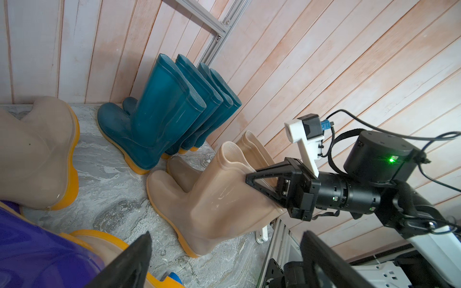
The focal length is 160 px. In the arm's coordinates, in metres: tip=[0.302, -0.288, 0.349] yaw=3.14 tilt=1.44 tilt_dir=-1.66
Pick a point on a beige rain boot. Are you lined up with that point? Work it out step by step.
Beige rain boot: at (39, 178)
Spot straight below the gripper: below the image
Error right in the image ≈ -0.181 m
Error up in the image ≈ 0.123 m
Image right, in the arm's axes = (cos(yaw), sin(yaw)) = (cos(3.14), sin(3.14)) = (-1.000, 0.002)
Image up, in the arm's axes = (-sin(yaw), cos(yaw)) = (-0.002, -1.000)
Move = error right · image right + error up · image up = -0.181 · (-1.000, 0.002) + 0.123 · (-0.002, -1.000) = (0.181, -0.123) m
Goal = tip + move = (0.302, -0.288) + (0.181, -0.123) = (0.483, -0.411) m
Distance to move = √(0.181² + (-0.123)²) = 0.219 m
Lined up (within 0.02 m)? 0.219 ≥ 0.02, so no
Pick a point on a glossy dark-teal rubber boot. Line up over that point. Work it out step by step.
Glossy dark-teal rubber boot: at (170, 105)
Spot straight below the gripper: below the image
Error right in the image ≈ -0.076 m
Error up in the image ≈ 0.305 m
Image right, in the arm's axes = (cos(yaw), sin(yaw)) = (cos(3.14), sin(3.14)) = (-1.000, 0.002)
Image up, in the arm's axes = (-sin(yaw), cos(yaw)) = (-0.002, -1.000)
Move = error right · image right + error up · image up = -0.076 · (-1.000, 0.002) + 0.305 · (-0.002, -1.000) = (0.075, -0.305) m
Goal = tip + move = (0.302, -0.288) + (0.075, -0.305) = (0.377, -0.593) m
Distance to move = √(0.075² + (-0.305)²) = 0.314 m
Lined up before moving (within 0.02 m)? 0.314 ≥ 0.02, so no
